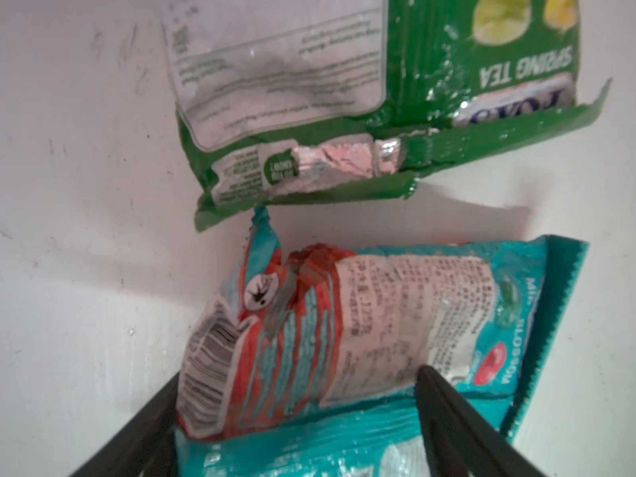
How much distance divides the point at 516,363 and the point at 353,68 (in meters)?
0.103

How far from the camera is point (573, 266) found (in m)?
0.095

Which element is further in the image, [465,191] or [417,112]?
[465,191]

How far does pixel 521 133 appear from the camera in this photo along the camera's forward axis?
88 mm

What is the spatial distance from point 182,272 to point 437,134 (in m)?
0.105

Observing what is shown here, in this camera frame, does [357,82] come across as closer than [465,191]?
Yes

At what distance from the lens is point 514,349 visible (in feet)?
0.309

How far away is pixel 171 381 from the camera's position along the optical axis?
8.0 centimetres

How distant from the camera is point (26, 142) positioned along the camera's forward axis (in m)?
0.089

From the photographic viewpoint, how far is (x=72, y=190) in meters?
0.095

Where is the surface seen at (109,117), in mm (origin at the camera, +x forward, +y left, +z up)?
(91, 75, 41)

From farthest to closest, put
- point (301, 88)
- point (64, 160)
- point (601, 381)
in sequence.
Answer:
1. point (601, 381)
2. point (64, 160)
3. point (301, 88)

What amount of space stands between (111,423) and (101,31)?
15.5 centimetres

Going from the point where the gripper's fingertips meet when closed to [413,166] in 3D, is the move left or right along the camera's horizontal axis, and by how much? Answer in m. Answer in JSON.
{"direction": "right", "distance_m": 0.037}

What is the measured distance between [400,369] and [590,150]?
0.113 m

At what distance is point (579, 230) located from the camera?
4.76 inches

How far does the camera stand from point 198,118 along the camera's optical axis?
71 mm

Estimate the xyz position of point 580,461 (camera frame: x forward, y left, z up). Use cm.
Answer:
(15.8, -14.2, -11.4)

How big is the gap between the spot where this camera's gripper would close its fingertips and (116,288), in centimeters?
8.4

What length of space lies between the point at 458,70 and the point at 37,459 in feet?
0.755

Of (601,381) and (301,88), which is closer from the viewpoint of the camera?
(301,88)

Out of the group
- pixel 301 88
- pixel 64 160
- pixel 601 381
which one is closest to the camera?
pixel 301 88

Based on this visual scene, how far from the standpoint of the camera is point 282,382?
0.067 metres

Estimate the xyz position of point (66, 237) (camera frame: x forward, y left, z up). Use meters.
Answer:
(0.098, 0.100, 0.000)

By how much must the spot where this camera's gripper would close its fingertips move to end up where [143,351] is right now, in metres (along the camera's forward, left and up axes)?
(0.019, 0.072, 0.002)

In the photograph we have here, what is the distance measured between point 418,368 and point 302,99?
80 millimetres

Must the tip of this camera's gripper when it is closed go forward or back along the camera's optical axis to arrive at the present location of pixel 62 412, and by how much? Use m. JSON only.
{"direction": "forward", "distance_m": 0.021}
